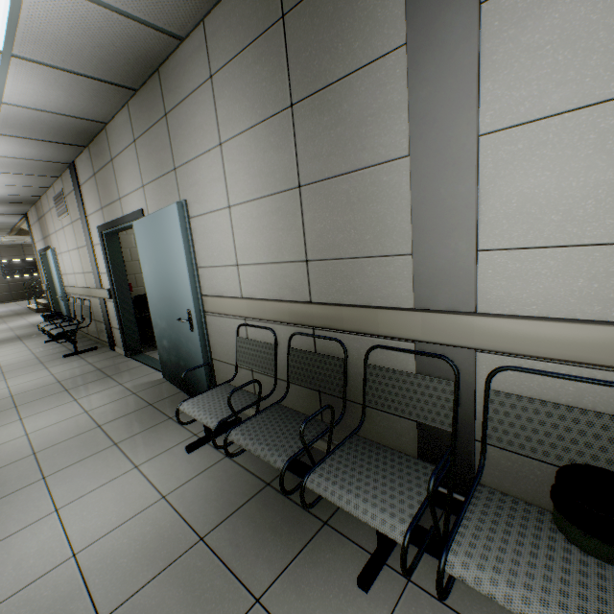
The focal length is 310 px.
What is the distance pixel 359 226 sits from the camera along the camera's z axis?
70.7 inches

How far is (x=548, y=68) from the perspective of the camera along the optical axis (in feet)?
3.73

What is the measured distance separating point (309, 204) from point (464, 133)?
96 centimetres

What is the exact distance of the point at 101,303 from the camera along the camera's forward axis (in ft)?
18.6

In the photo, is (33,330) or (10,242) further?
(10,242)

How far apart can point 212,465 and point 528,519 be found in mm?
1992

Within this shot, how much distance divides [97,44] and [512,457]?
13.1 feet

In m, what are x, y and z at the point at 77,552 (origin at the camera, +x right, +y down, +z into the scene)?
(-1.30, 1.39, 1.74)

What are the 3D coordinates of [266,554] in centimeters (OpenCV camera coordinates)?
(-21, 130, 162)

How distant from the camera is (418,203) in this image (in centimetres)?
152

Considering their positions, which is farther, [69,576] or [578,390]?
[69,576]

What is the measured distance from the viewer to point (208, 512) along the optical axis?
192 cm

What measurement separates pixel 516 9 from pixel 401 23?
1.59ft

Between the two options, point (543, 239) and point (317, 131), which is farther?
point (317, 131)

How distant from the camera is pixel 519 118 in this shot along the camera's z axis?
122 cm

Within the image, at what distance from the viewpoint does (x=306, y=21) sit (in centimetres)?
175

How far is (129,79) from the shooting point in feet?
9.65

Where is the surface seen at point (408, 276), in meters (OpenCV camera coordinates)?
(0.55, -0.16, 1.66)

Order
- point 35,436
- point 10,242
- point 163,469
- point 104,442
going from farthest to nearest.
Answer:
point 10,242 > point 35,436 > point 104,442 > point 163,469

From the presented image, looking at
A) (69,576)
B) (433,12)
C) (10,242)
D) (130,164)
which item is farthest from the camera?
(10,242)

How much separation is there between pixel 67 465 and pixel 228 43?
3.48 metres

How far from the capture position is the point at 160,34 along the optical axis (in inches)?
94.3

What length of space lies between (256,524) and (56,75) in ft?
13.2
